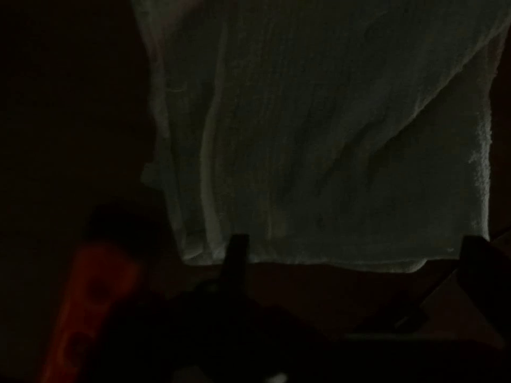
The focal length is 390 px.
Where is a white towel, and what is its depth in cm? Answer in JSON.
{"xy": [333, 143], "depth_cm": 23.5}
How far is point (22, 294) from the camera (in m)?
0.30
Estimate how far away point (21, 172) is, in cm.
26.5
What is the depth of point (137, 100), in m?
0.25
